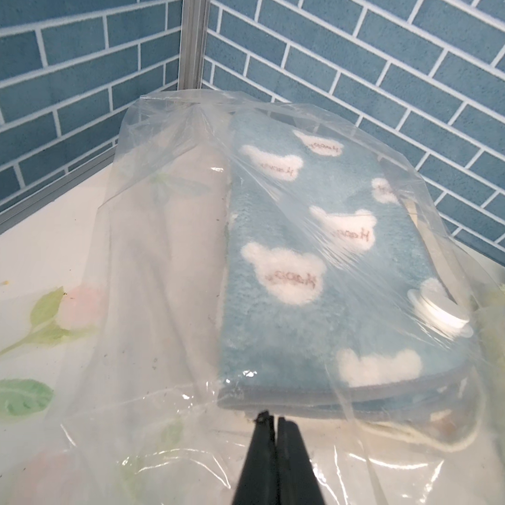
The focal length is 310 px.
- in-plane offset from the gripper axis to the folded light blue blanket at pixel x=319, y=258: Right: 41 millimetres and down: 44 millimetres
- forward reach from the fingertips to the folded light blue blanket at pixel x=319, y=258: 177 millimetres
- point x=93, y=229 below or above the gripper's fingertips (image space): Above
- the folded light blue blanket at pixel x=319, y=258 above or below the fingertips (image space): Above
